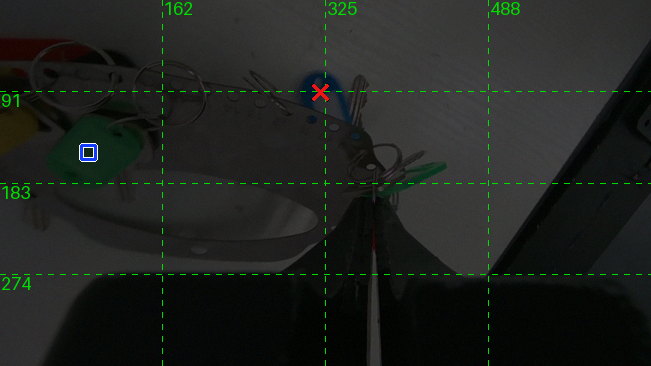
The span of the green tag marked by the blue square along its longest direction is 1.3 in.
